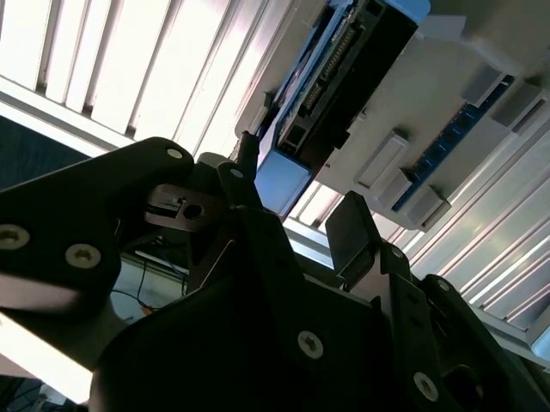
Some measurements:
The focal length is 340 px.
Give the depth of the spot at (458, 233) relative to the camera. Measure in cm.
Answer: 35.0cm
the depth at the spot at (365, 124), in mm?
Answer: 286mm
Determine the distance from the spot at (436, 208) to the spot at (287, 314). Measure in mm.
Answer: 272mm
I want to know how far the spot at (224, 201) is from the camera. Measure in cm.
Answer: 10.5cm
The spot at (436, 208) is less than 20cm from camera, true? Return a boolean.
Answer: False
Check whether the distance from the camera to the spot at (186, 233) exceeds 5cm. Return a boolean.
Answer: True
